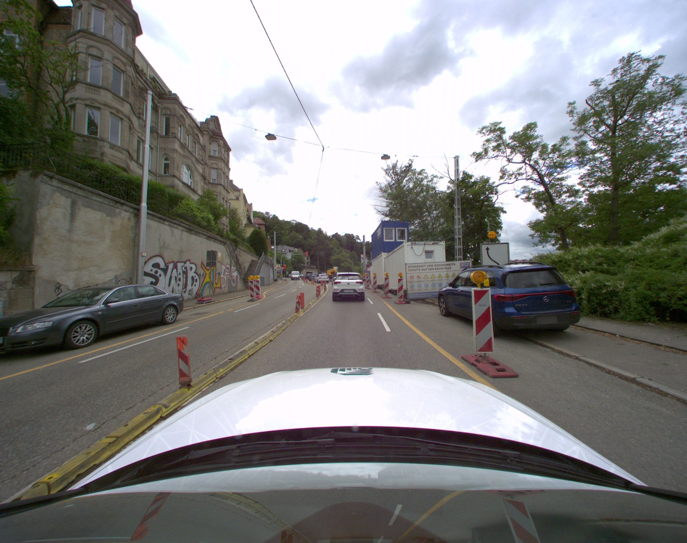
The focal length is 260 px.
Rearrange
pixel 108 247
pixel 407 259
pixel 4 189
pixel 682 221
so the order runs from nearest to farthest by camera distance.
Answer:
pixel 4 189
pixel 682 221
pixel 108 247
pixel 407 259

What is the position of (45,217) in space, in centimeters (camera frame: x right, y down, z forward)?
(-955, -163, 811)

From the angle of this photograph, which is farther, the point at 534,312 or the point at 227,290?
the point at 227,290

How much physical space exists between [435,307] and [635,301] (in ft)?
19.4

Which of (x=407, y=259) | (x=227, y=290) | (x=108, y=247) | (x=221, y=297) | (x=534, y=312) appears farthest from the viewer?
(x=227, y=290)

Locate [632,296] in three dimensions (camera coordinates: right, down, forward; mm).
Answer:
(6970, 641, 6295)

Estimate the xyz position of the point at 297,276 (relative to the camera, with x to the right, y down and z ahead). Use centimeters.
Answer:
(-1244, 161, 6331)

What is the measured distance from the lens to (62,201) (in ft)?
28.1

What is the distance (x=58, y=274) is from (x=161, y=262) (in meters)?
4.57

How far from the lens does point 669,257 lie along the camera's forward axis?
7592 millimetres

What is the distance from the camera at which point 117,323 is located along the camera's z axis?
670 cm

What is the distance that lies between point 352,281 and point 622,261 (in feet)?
32.8

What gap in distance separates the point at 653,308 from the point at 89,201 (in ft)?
58.9

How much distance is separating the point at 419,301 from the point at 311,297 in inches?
269

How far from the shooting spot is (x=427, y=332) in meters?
6.56

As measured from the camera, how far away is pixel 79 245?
913cm

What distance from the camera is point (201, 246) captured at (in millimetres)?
16923

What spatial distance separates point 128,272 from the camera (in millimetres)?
11100

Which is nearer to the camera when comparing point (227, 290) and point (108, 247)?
point (108, 247)

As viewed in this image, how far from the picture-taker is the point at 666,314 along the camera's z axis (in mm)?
6424

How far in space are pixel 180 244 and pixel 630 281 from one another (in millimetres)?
18662

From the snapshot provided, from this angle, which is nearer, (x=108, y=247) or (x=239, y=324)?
(x=239, y=324)

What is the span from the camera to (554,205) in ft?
46.0
